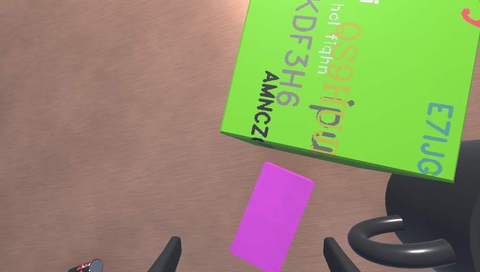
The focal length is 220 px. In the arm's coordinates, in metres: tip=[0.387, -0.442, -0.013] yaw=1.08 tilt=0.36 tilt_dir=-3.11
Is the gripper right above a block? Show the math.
Block: at (271, 217)
Spot straight below the gripper: (259, 226)
Offset right in the image ~ 0.009 m
Offset up in the image ~ 0.007 m
Image right, in the arm's axes = (cos(yaw), sin(yaw)) = (cos(1.08), sin(1.08)) = (0.471, 0.882)
Image up, in the arm's axes = (-sin(yaw), cos(yaw)) = (-0.882, 0.471)
Move = offset right * image right + offset up * image up = 0.009 * (0.471, 0.882) + 0.007 * (-0.882, 0.471) = (-0.002, 0.011) m
Goal = tip + move = (0.387, -0.442) + (-0.002, 0.011) = (0.385, -0.431) m
Distance to move = sqrt((-0.002)**2 + 0.011**2) = 0.011 m
Lined up (within 0.02 m)? 0.011 < 0.02, so yes
